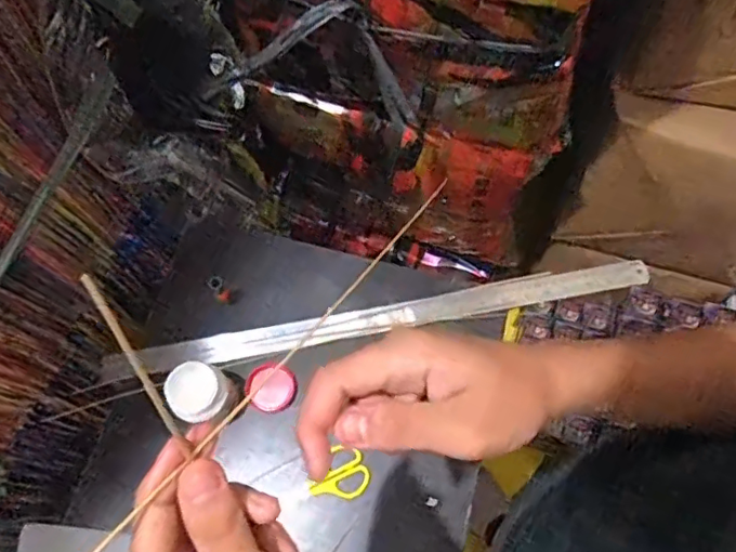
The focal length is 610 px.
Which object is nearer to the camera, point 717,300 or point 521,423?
point 521,423

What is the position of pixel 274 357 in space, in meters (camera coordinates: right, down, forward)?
(-0.104, 0.091, 0.682)

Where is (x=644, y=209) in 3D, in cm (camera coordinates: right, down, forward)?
(44.7, -10.7, 97.0)

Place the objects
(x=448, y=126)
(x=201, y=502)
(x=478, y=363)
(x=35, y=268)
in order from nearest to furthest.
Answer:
(x=201, y=502)
(x=478, y=363)
(x=35, y=268)
(x=448, y=126)

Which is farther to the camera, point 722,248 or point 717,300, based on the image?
point 717,300

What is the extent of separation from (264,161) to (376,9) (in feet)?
1.870

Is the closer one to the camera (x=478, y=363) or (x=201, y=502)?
(x=201, y=502)

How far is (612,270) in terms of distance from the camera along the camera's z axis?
709 mm

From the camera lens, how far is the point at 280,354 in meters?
0.687

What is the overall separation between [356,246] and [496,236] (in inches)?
10.13

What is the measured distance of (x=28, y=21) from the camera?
555 mm

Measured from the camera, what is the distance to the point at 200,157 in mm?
854

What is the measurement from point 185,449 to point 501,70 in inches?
19.19

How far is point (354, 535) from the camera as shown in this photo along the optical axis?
61.9 cm

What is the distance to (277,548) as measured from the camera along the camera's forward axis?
27.7 cm

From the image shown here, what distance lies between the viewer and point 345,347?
69.1 centimetres

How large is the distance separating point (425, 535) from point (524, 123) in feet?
1.489

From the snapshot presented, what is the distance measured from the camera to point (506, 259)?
105.9 centimetres

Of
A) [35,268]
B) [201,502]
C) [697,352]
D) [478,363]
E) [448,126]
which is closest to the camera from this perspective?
[201,502]

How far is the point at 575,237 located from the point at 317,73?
0.603 m

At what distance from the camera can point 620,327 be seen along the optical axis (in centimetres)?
119.4

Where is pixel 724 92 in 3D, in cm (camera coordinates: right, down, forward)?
(46.7, -24.0, 78.4)

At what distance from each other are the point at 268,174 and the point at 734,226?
0.793m
